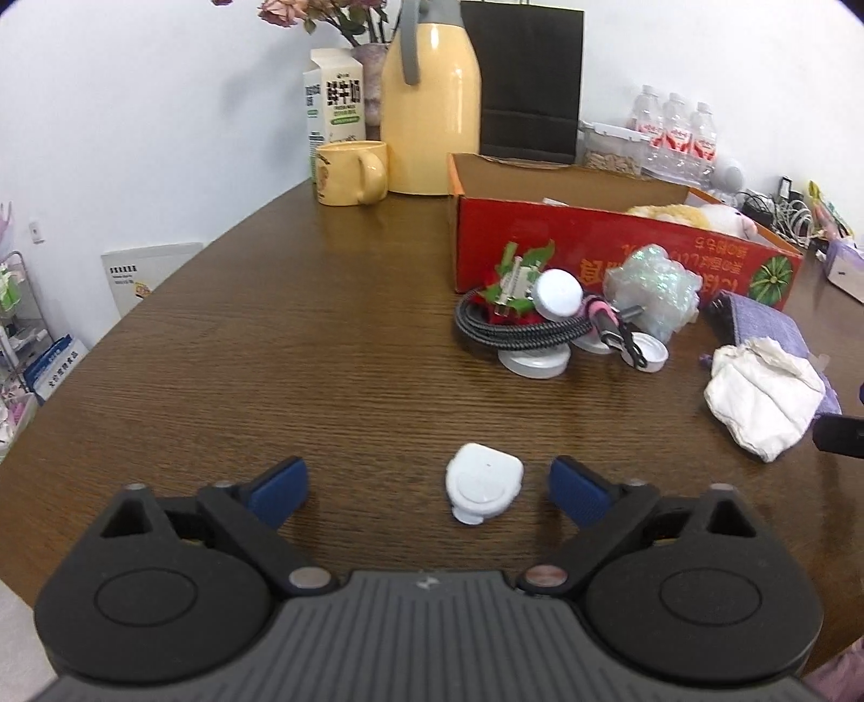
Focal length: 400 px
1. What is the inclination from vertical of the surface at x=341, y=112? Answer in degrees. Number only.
1
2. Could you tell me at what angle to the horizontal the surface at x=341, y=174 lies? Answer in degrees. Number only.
89
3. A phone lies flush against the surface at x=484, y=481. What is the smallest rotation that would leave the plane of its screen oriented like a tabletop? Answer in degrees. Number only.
11
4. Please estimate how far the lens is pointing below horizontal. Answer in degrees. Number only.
36
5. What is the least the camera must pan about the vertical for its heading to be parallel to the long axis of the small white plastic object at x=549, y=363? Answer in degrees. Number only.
85
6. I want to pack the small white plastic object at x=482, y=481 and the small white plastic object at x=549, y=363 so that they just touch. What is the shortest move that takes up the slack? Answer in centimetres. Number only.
6.8
